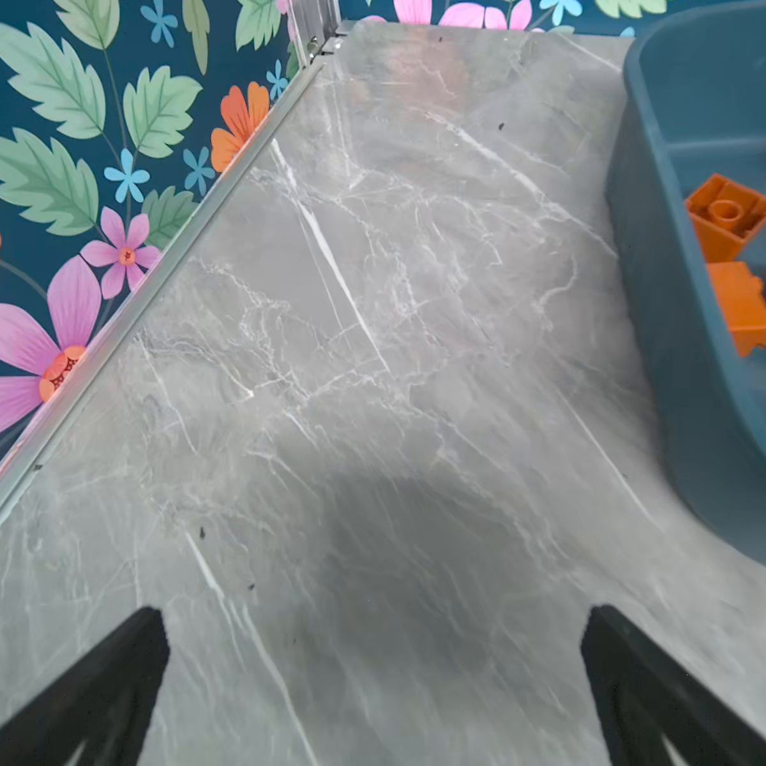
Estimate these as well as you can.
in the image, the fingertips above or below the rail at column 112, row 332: Below.
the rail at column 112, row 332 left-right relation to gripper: Left.
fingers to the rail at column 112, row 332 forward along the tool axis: 192 mm.
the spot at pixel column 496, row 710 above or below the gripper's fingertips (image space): Below.
